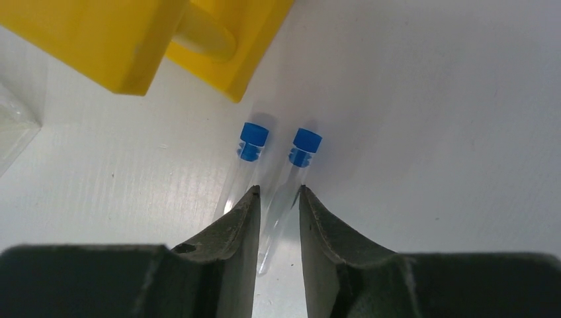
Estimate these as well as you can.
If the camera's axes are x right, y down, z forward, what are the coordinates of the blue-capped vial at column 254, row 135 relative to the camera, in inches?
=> [-0.6, -0.5, 5.5]
